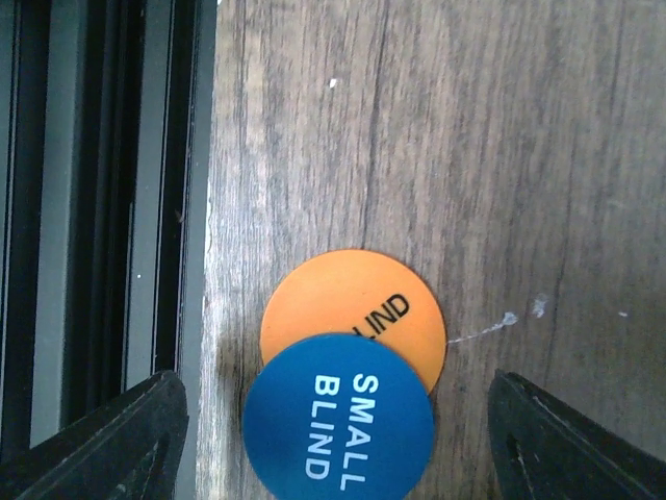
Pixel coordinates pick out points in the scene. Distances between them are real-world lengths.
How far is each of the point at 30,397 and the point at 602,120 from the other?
0.574 feet

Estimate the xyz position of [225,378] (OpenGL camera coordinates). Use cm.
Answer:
(-2.9, -3.6, -11.3)

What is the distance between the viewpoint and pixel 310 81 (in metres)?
0.109

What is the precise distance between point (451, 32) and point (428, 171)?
37 mm

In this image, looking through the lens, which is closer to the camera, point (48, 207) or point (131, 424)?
point (131, 424)

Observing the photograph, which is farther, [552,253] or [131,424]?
[552,253]

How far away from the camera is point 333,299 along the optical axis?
0.351 ft

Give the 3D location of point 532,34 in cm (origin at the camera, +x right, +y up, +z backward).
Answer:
(5.3, 5.6, -10.6)

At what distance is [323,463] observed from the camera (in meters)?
0.103

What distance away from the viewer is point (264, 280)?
0.111 meters

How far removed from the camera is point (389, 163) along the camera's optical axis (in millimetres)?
109

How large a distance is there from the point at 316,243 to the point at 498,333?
54 millimetres

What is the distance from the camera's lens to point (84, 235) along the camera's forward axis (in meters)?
0.114

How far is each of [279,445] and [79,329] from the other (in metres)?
0.066

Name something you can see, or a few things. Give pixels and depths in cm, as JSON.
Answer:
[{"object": "round orange plastic disc", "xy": [349, 302], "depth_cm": 10.7}]

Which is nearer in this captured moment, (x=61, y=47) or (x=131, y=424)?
(x=131, y=424)

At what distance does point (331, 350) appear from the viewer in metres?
0.103

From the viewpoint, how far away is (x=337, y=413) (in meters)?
0.103
